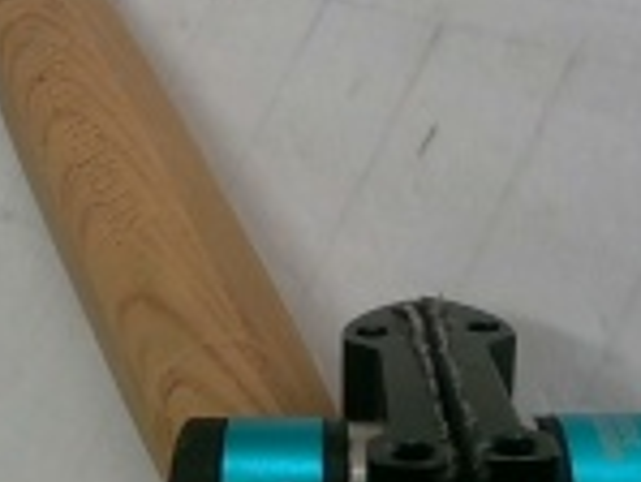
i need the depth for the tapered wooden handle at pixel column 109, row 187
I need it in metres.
0.133 m
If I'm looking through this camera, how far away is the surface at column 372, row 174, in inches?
5.0 in
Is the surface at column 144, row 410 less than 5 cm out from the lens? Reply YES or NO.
NO
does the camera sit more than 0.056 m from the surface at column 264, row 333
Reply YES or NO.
YES
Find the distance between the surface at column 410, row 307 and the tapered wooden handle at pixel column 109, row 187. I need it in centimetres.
4.7 cm
